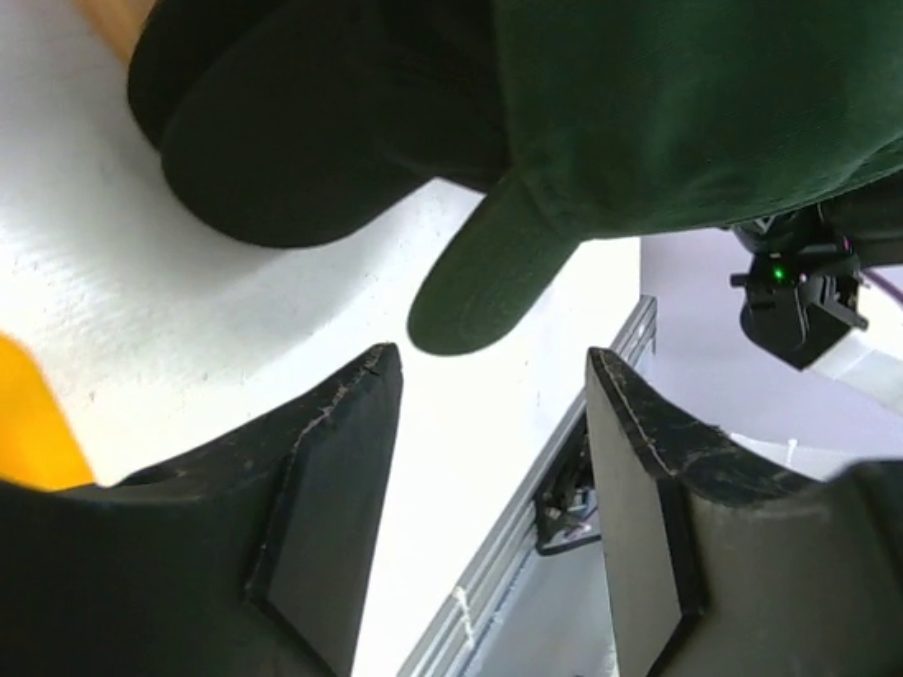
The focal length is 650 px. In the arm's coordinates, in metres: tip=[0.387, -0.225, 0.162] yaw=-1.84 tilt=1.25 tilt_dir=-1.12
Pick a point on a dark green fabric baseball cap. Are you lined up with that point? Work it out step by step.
Dark green fabric baseball cap: pixel (722, 55)
Where the gripper would land if lowered vertically: (99, 302)
Offset right in the picture ≈ 0.003 m
Offset up in the picture ≈ 0.064 m
Picture right, in the arm's axes = (cos(yaw), sin(yaw)) = (cos(-1.84), sin(-1.84)) = (-0.266, -0.964)
Picture up, in the arm's axes = (-sin(yaw), cos(yaw)) = (0.964, -0.266)
Move = offset right × picture right + offset up × picture up = 0.003 × (-0.266, -0.964) + 0.064 × (0.964, -0.266) = (0.061, -0.020) m
Target = tip + move = (0.387, -0.225) + (0.061, -0.020) = (0.448, -0.245) m
Length of the move = √(0.061² + (-0.020)²) = 0.064 m
Lined up (within 0.02 m)? 0.064 ≥ 0.02, so no
